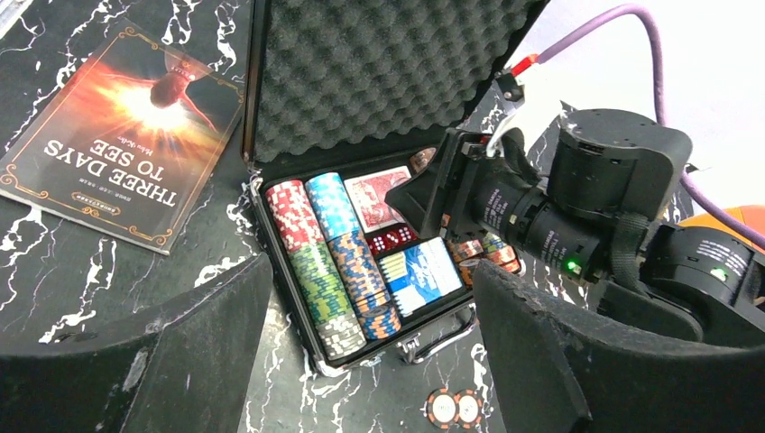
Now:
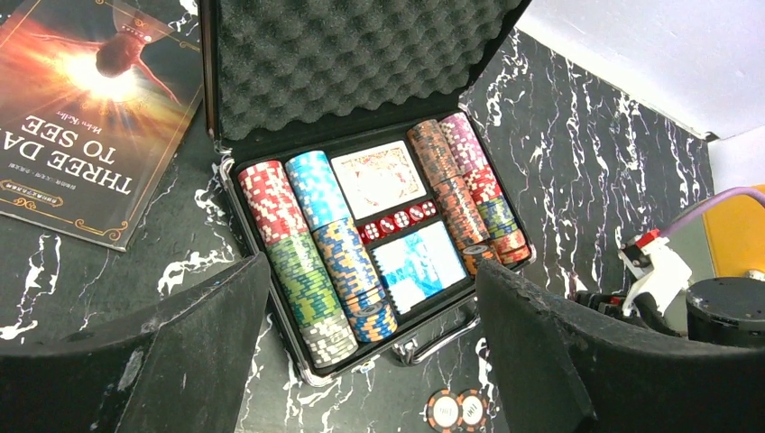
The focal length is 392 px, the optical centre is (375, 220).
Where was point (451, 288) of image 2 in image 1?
[449, 295]
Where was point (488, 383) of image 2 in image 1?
[483, 385]
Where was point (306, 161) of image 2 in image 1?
[323, 181]
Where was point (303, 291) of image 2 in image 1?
[320, 292]
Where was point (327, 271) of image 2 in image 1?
[340, 275]
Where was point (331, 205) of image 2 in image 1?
[344, 219]
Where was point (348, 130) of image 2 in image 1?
[359, 155]
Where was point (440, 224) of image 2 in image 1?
[439, 239]
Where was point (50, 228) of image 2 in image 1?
[109, 233]
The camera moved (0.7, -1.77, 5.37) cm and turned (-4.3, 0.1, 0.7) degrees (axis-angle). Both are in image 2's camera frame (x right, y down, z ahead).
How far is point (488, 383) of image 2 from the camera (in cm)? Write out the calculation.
Match in image 1: (483, 385)
Lens distortion: small
Without the rotation = (483, 385) rotated by (4.3, -0.1, -0.7) degrees = (481, 350)
Parallax in y = 350 - 383 = -33 px
Pixels from centre = 350 - 220 = 130 px
Depth = (focal length * move down - pixels from centre * move ahead) / parallax = (392 * (-1.77) - 130 * 5.37) / (-33) = (-693.84 - 698.1) / (-33) = -1391.94 / (-33) = 42.2 cm
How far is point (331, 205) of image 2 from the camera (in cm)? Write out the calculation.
Match in image 1: (344, 219)
Lens distortion: small
Without the rotation = (344, 219) rotated by (4.3, -0.1, -0.7) degrees = (343, 190)
Parallax in y = 190 - 205 = -15 px
Pixels from centre = 190 - 220 = -30 px
Depth = (focal length * move down - pixels from centre * move ahead) / parallax = (392 * (-1.77) - (-30) * 5.37) / (-15) = (-693.84 - (-161.1)) / (-15) = -532.74 / (-15) = 35.5 cm
